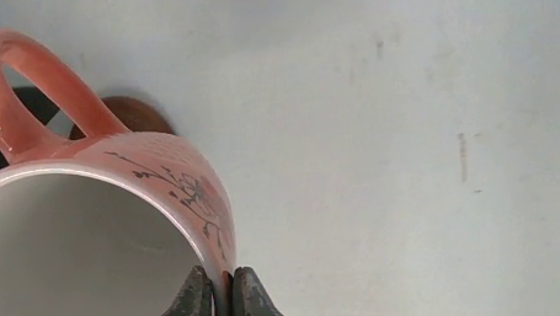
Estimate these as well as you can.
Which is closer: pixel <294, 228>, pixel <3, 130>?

pixel <3, 130>

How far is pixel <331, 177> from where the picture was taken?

309 millimetres

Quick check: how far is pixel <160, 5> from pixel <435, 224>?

204 millimetres

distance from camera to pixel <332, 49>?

297 millimetres

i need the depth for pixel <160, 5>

323 millimetres

